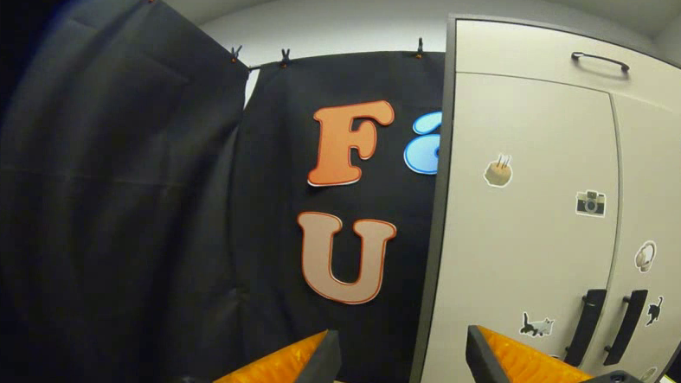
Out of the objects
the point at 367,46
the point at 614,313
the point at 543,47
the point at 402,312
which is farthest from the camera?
the point at 367,46

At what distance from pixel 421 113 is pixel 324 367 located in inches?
40.23

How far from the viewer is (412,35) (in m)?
1.265

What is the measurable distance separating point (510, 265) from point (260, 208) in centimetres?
97.5

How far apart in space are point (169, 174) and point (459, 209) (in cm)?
96.4

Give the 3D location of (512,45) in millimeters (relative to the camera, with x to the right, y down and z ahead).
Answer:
(343, -373, 433)

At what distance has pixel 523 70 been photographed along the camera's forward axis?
417mm

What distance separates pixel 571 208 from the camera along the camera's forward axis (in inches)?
14.06

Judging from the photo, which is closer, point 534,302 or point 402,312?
point 534,302

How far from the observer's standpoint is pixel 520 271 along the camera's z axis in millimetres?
375

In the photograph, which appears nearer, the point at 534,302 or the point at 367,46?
the point at 534,302

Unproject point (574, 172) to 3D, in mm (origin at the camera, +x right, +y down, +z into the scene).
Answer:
(408, -48, 362)

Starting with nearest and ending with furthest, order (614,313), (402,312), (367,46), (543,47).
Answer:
(614,313)
(543,47)
(402,312)
(367,46)

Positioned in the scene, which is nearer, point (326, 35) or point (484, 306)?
point (484, 306)

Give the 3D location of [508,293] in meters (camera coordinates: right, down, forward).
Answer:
(0.278, 0.198, 0.376)

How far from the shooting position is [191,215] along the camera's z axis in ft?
3.209

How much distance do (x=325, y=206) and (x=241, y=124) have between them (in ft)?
2.117

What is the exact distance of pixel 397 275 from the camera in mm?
892

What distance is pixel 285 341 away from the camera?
1.002 m

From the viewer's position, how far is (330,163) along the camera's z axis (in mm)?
1066

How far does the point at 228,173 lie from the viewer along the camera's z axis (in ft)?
3.875

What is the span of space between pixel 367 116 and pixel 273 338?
1.107m

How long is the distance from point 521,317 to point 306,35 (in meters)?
1.839
